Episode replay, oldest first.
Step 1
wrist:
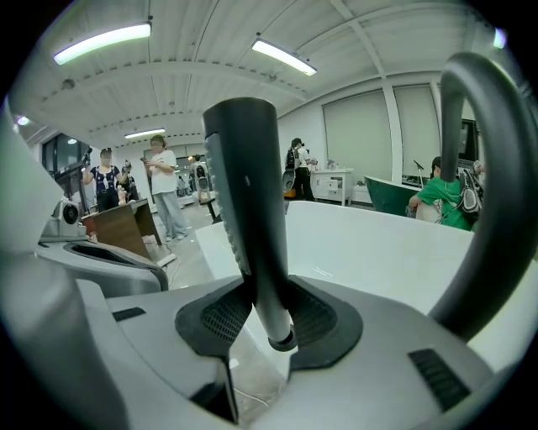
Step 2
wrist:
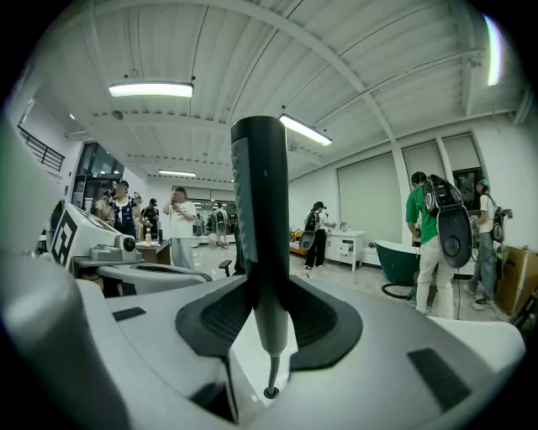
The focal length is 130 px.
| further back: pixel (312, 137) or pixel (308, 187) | pixel (308, 187) |
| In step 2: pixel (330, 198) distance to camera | 350 cm |
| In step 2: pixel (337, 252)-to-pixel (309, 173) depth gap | 154 cm |
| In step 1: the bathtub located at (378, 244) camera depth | 52 cm |
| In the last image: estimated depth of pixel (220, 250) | 443 cm |
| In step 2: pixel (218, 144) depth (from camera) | 278 cm |
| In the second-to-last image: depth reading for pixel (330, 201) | 297 cm |
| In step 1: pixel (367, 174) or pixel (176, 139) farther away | pixel (176, 139) |
